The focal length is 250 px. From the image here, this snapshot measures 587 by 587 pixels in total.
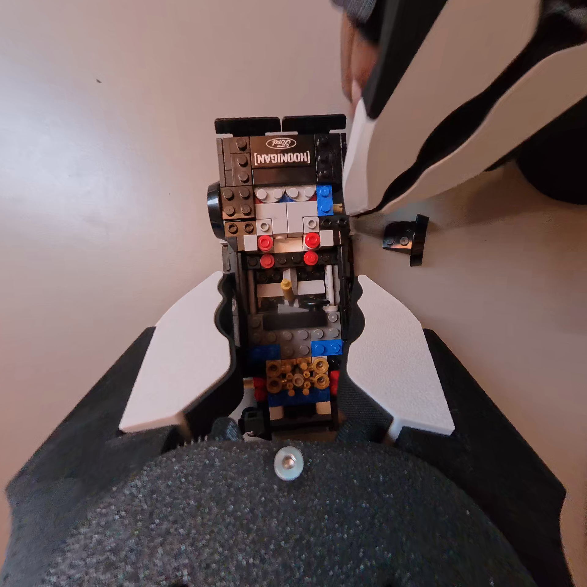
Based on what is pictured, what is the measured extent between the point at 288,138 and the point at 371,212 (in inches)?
2.16

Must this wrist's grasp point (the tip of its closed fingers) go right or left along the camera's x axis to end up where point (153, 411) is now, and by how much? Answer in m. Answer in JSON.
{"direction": "left", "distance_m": 0.034}

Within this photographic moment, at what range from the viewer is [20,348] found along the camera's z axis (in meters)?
0.145

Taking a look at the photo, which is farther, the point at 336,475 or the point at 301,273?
the point at 301,273

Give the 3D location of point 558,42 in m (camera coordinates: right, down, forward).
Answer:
(0.072, -0.069, 0.067)

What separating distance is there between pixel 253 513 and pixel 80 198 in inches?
7.21

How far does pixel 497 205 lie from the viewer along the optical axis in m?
0.155

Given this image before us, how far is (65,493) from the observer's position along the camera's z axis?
0.155 ft

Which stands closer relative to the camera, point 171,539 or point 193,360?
point 171,539

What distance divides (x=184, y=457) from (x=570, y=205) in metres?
0.242

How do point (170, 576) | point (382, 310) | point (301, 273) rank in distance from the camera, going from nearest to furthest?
point (170, 576) < point (382, 310) < point (301, 273)

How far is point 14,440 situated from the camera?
0.145 meters

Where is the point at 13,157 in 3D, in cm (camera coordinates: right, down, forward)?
(-16.3, -7.9, 14.3)

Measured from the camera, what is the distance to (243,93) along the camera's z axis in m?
0.148

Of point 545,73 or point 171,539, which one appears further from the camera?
point 545,73

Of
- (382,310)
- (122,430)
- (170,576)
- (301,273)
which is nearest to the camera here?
(170,576)

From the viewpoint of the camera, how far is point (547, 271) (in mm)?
157

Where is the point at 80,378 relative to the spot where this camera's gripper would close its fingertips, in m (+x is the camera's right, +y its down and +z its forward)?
(-0.125, 0.060, 0.003)

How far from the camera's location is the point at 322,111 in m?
0.151

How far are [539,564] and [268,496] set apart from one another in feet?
0.151

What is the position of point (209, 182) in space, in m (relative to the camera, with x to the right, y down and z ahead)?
(-0.051, -0.067, 0.148)

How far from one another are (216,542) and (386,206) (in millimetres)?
126

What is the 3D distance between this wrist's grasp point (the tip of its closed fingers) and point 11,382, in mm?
176

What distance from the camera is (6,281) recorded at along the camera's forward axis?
0.472ft

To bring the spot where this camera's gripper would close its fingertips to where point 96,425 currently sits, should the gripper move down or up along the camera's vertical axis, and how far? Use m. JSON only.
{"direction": "down", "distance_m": 0.041}

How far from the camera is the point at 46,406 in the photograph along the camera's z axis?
0.146 m

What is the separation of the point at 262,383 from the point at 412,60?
0.135 metres
